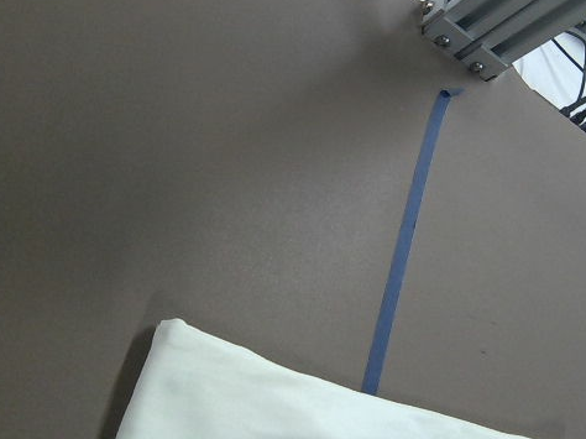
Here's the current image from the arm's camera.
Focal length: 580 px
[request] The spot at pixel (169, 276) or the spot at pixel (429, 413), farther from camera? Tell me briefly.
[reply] The spot at pixel (429, 413) is the farther one.
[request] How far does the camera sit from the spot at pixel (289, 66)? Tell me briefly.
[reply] Estimated at 328 mm.
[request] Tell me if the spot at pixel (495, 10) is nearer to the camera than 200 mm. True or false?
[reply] False
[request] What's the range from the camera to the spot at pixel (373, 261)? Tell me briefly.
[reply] Looks like 321 mm.
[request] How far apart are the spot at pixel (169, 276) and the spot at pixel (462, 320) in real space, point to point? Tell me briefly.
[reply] About 179 mm.
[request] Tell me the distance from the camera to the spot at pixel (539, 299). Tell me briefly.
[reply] The spot at pixel (539, 299) sits about 380 mm away.
